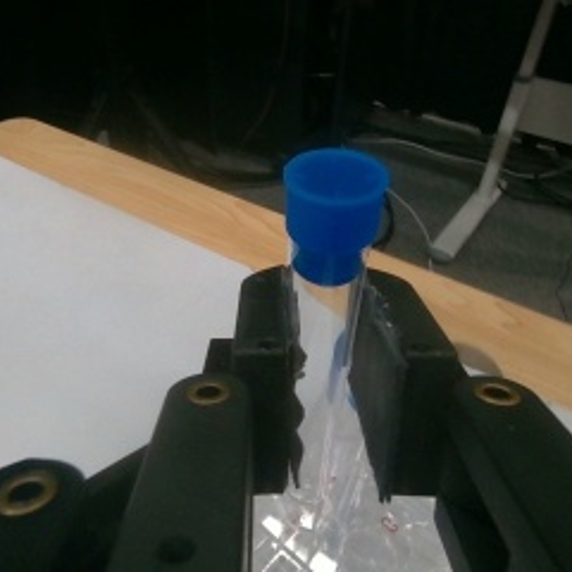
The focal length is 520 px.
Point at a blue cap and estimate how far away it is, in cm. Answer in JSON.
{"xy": [337, 215], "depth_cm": 6.5}
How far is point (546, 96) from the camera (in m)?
1.379
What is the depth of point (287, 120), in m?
1.539
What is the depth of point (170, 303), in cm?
33.9
